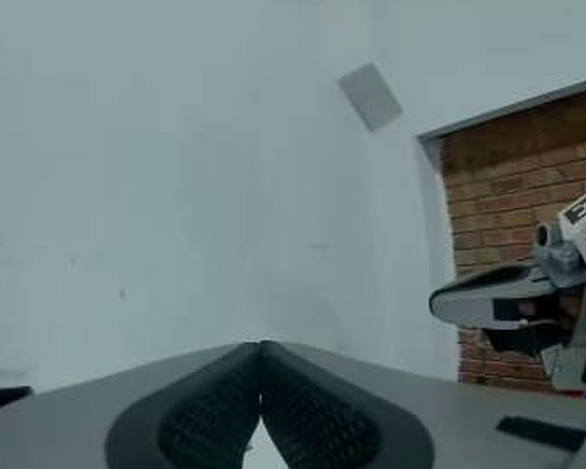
i need the depth for pixel (341, 41)
Give it in inches. Digits only. Answer: 36.8
Using depth, how far is pixel (341, 41) from pixel (433, 265) (inches)? Digits only. Answer: 37.3
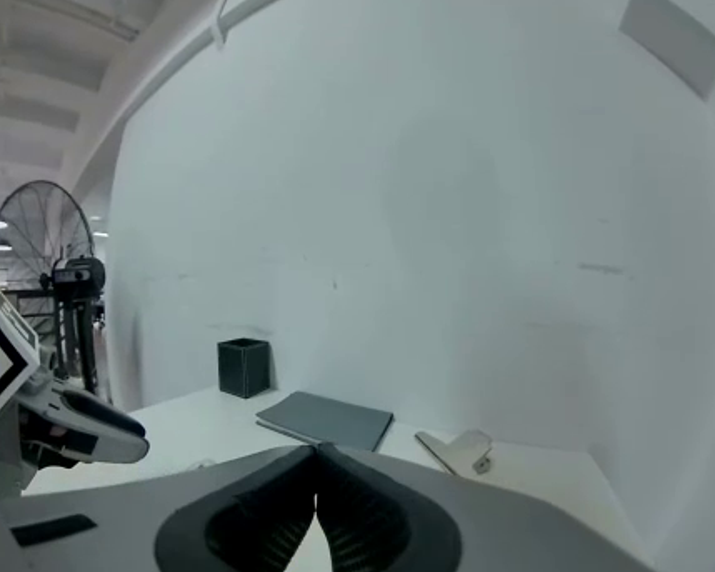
i need the depth for pixel (305, 364)
Give it in inches. Digits only. Answer: 21.6
Using depth, how far is pixel (269, 224) from pixel (192, 220) (inches)? Digits only. Answer: 14.9
